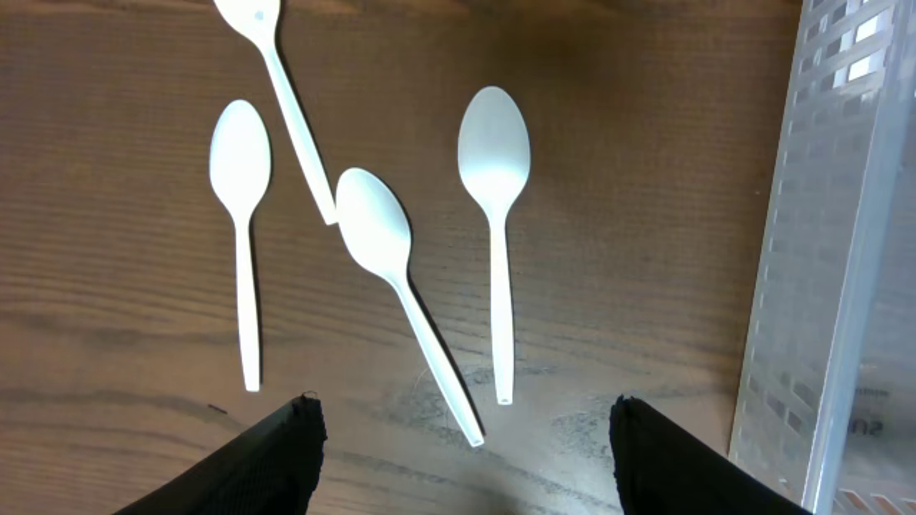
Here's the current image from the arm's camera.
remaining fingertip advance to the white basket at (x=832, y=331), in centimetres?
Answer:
Approximately 5.6 centimetres.
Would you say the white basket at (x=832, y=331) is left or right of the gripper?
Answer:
Right.
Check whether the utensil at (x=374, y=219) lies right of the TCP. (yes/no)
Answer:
No.
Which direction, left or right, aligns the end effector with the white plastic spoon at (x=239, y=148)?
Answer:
Left.
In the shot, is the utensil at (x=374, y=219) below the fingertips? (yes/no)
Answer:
No.
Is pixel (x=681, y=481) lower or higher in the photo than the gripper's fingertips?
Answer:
Lower.
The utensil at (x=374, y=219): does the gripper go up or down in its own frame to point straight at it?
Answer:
Down.
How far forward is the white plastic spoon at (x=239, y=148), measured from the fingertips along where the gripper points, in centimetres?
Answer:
Approximately 19.1 centimetres.
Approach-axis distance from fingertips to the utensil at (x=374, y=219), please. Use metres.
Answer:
Approximately 0.167 metres.
